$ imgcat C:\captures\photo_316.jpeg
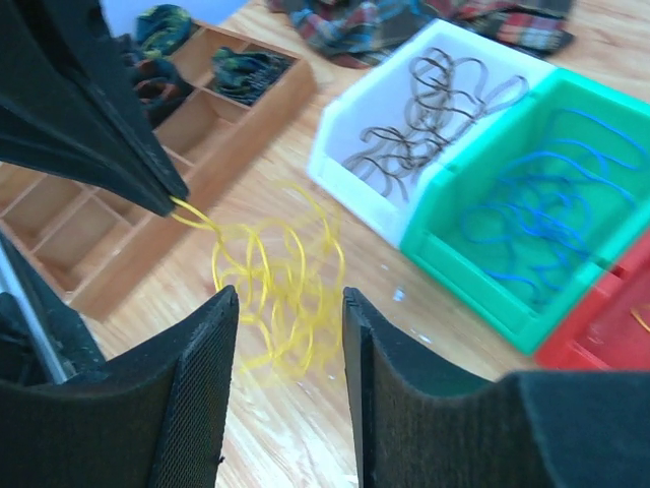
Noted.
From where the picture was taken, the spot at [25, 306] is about 46 centimeters away.
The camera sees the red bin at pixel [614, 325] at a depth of 31 centimeters.
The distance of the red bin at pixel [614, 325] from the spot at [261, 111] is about 36 centimeters.
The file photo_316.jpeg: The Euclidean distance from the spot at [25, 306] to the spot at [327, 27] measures 46 centimeters.
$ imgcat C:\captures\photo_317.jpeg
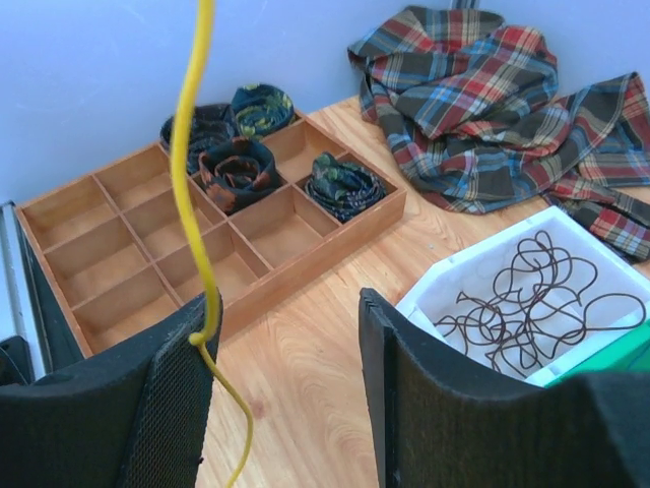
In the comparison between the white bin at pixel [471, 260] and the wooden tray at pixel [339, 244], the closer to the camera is the white bin.
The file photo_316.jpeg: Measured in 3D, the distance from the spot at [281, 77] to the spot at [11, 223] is 34 centimeters.
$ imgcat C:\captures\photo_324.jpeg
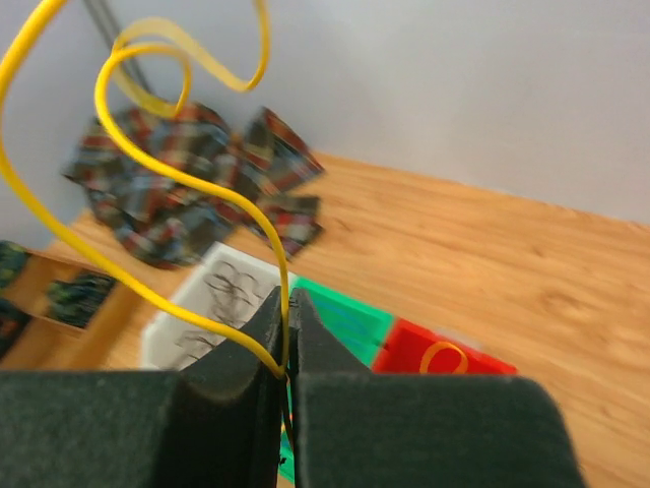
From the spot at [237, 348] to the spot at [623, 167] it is 57 centimeters.
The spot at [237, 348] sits 9 centimeters from the camera.
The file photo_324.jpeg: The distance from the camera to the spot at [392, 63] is 55 centimeters.
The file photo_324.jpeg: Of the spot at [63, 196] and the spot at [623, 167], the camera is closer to the spot at [623, 167].
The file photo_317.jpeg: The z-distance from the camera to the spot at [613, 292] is 37 centimeters.
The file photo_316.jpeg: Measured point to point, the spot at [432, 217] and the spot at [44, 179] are 43 centimeters apart.
